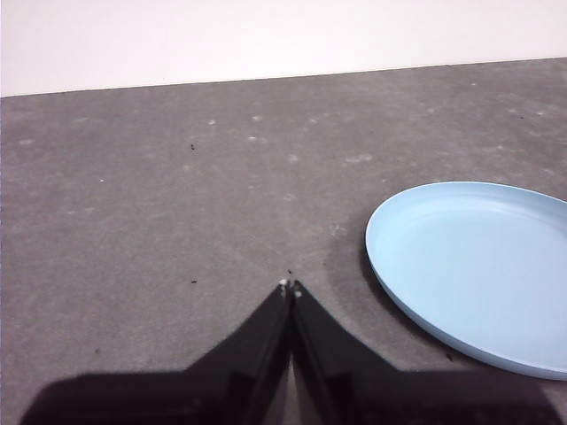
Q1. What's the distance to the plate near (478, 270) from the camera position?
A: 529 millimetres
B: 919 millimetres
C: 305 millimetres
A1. C

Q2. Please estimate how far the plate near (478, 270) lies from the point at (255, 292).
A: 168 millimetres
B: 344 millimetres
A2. A

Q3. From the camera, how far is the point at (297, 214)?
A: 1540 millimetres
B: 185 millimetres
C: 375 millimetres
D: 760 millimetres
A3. C

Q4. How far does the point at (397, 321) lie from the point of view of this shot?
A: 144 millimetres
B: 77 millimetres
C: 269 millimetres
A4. C

